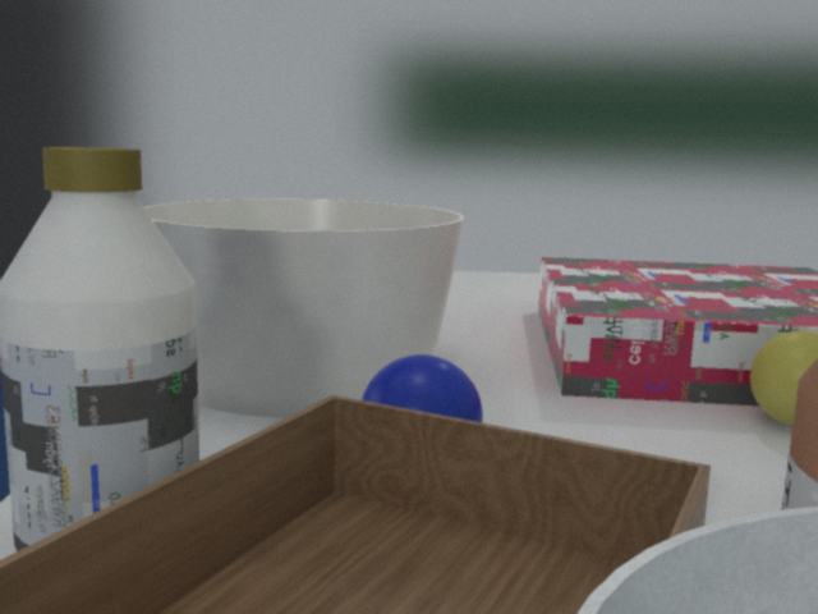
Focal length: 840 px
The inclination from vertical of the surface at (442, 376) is 56°.
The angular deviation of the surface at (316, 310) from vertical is 10°.
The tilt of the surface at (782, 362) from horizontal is 61°.
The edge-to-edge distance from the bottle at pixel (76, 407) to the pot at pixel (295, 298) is 12 cm.
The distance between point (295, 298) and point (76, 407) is 19 cm.
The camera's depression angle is 12°.
